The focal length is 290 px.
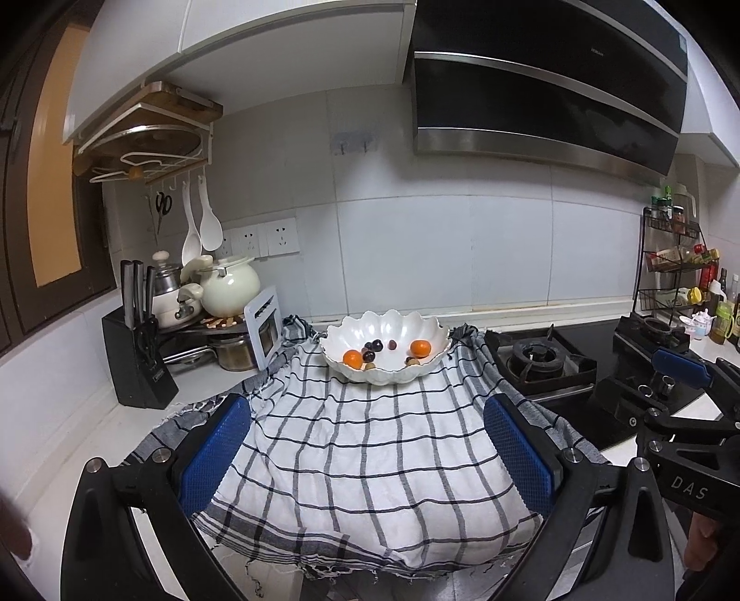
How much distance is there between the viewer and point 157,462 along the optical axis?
6.1cm

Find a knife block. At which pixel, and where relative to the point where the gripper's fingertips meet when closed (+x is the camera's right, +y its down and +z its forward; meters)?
[137,365], offset (-0.473, 0.072, 0.308)

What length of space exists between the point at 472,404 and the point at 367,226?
47.2 centimetres

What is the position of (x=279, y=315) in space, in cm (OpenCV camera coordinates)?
(-23.3, 0.4, 73.9)

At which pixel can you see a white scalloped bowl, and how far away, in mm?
(430,328), 670 mm

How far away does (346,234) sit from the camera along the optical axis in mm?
687

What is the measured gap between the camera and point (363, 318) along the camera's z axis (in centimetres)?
72.7

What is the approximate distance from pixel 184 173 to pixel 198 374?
20.33 inches

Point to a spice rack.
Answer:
[675, 272]

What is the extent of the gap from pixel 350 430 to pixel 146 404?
1.560ft

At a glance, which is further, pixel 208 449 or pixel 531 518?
pixel 531 518

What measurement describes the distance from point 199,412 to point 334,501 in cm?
34.0

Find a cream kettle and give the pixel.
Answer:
[229, 286]

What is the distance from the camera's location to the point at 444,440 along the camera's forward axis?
15.57 inches

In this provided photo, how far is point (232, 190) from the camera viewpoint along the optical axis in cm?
64.6

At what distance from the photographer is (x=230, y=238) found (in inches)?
27.22

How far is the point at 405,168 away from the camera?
0.620 metres

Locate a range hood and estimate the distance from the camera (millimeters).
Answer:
(546,101), 402 millimeters

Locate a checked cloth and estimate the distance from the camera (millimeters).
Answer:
(370, 439), 416 millimeters

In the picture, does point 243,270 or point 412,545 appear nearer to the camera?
point 412,545

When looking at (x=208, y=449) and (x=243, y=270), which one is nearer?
(x=208, y=449)

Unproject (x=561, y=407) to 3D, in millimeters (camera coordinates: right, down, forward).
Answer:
(348, 167, 401)

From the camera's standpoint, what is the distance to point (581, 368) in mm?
433
